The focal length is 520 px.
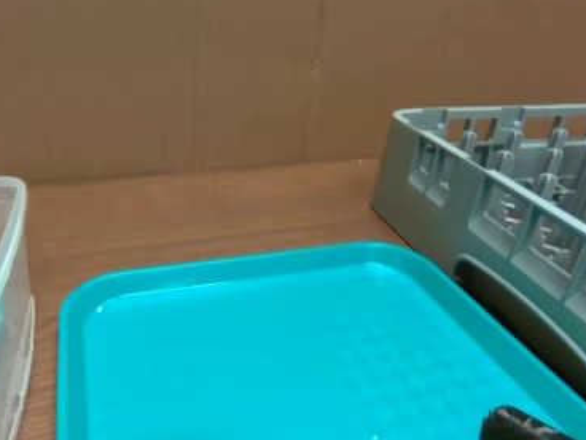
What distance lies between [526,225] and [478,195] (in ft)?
0.147

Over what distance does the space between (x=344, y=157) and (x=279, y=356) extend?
393 millimetres

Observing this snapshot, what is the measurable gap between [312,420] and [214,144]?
394 mm

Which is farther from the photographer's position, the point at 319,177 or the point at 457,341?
the point at 319,177

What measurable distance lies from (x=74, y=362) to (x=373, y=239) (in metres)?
0.306

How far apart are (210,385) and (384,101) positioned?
0.470 metres

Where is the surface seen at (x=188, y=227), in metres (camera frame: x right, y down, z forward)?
(-0.105, 0.007, 0.509)

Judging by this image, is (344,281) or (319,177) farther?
(319,177)

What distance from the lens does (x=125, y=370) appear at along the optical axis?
325mm

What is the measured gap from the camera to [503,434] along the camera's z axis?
0.300 feet

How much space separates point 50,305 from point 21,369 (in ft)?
0.284

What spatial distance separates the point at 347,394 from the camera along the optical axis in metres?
0.328

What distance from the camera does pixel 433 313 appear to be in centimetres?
41.4

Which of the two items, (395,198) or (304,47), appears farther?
(304,47)

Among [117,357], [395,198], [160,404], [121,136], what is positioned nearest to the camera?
[160,404]

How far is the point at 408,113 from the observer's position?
0.552 m

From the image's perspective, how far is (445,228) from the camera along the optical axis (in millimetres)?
458

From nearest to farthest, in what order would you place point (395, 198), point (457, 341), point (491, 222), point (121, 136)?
point (457, 341) < point (491, 222) < point (395, 198) < point (121, 136)

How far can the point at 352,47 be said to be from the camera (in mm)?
633

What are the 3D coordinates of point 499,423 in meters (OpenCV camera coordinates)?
(0.036, 0.036, 0.094)

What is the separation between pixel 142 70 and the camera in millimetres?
554

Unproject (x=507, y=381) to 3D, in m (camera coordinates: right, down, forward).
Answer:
(0.141, 0.107, 0.353)

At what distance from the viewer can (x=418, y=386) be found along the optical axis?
0.340 metres
